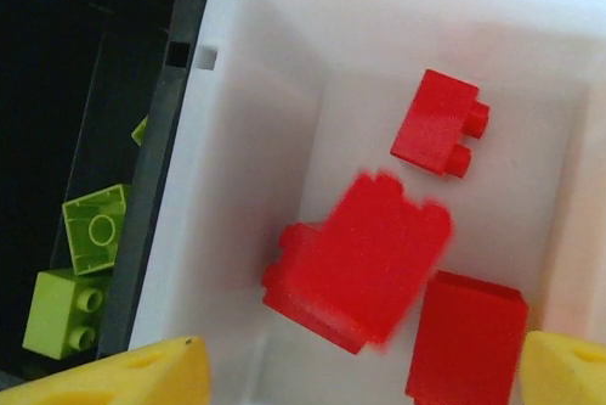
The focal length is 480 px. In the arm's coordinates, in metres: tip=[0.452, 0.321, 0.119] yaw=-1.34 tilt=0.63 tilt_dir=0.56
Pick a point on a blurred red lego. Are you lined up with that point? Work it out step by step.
Blurred red lego: at (366, 257)
Where the gripper would land if lowered vertically: (406, 314)
Error right in the picture ≈ -0.013 m
Error up in the picture ≈ 0.018 m
Picture right, in the arm's axes = (cos(yaw), sin(yaw)) = (cos(-1.34), sin(-1.34)) = (0.229, -0.973)
Picture up, in the arm's axes = (-sin(yaw), cos(yaw)) = (0.973, 0.229)
Move = error right · picture right + error up · picture up = -0.013 · (0.229, -0.973) + 0.018 · (0.973, 0.229) = (0.015, 0.017) m
New position = tip + move = (0.452, 0.321) + (0.015, 0.017) = (0.467, 0.338) m
Length of the move = √(0.015² + 0.017²) = 0.023 m
Lined up (within 0.02 m)? 0.023 ≥ 0.02, so no
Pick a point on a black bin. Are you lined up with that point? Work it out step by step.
Black bin: at (69, 68)
Where the gripper would land if lowered vertically: (406, 314)
Error right in the picture ≈ -0.158 m
Error up in the picture ≈ 0.104 m
Picture right, in the arm's axes = (cos(yaw), sin(yaw)) = (cos(-1.34), sin(-1.34)) = (0.229, -0.973)
Picture up, in the arm's axes = (-sin(yaw), cos(yaw)) = (0.973, 0.229)
Move = error right · picture right + error up · picture up = -0.158 · (0.229, -0.973) + 0.104 · (0.973, 0.229) = (0.065, 0.178) m
New position = tip + move = (0.452, 0.321) + (0.065, 0.178) = (0.517, 0.499) m
Length of the move = √(0.065² + 0.178²) = 0.189 m
Lined up (within 0.02 m)? 0.189 ≥ 0.02, so no
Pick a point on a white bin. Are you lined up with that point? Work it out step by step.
White bin: at (275, 44)
Where the gripper would land if lowered vertically: (406, 314)
Error right in the picture ≈ -0.037 m
Error up in the picture ≈ 0.086 m
Picture right, in the arm's axes = (cos(yaw), sin(yaw)) = (cos(-1.34), sin(-1.34)) = (0.229, -0.973)
Picture up, in the arm's axes = (-sin(yaw), cos(yaw)) = (0.973, 0.229)
Move = error right · picture right + error up · picture up = -0.037 · (0.229, -0.973) + 0.086 · (0.973, 0.229) = (0.075, 0.056) m
New position = tip + move = (0.452, 0.321) + (0.075, 0.056) = (0.527, 0.377) m
Length of the move = √(0.075² + 0.056²) = 0.094 m
Lined up (within 0.02 m)? 0.094 ≥ 0.02, so no
